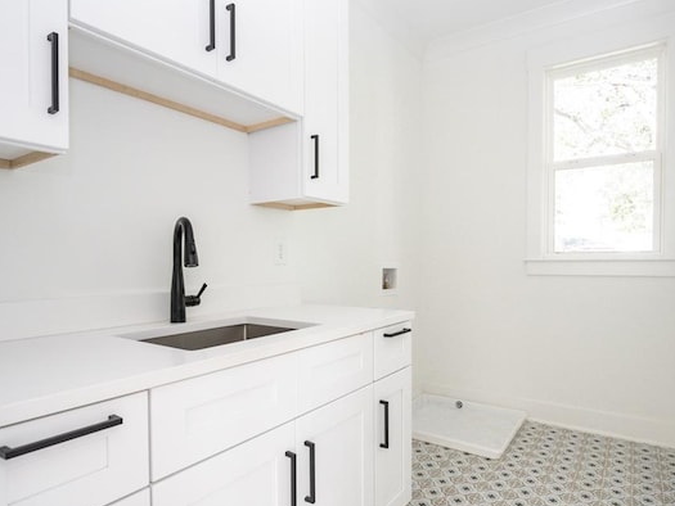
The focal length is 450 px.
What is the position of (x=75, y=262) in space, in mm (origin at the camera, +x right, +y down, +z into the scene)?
(-774, 28, 1339)

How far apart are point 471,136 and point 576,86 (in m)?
0.72

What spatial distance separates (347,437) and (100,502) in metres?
0.83

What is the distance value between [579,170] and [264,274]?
2.20 metres

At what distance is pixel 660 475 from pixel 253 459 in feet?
7.30

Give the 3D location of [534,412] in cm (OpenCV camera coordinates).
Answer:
(132, 107, 298)

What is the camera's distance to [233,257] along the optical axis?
1.86 meters

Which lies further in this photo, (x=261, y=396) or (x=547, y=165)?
(x=547, y=165)

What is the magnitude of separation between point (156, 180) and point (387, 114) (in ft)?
5.91

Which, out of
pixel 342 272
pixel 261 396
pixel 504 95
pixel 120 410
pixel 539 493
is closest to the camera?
pixel 120 410

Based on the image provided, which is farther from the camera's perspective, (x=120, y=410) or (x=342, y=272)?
(x=342, y=272)

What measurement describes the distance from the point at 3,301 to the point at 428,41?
312cm

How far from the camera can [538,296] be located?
2.98m

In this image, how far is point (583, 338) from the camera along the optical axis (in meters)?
2.83

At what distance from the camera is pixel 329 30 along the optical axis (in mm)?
1852

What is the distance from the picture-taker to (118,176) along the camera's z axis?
57.5 inches

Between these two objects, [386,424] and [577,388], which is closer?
[386,424]

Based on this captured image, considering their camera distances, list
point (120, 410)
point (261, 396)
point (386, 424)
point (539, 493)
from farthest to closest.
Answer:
point (539, 493) → point (386, 424) → point (261, 396) → point (120, 410)

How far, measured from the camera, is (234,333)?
67.4 inches

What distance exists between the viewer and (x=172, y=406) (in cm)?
92

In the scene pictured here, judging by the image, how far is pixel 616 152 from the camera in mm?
2778

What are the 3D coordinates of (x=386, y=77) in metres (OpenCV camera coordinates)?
(0.32, -1.15, 2.93)

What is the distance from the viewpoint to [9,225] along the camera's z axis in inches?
47.5
